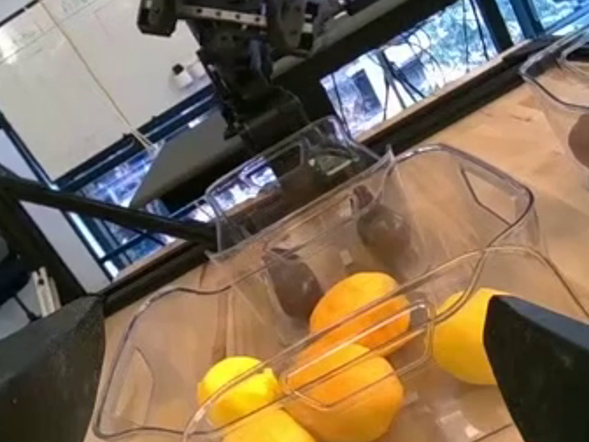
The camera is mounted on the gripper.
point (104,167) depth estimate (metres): 3.364
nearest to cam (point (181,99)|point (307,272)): point (307,272)
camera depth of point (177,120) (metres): 3.364
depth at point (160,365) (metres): 0.423
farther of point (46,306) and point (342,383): point (46,306)
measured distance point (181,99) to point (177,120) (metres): 0.125
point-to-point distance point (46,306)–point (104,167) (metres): 2.788
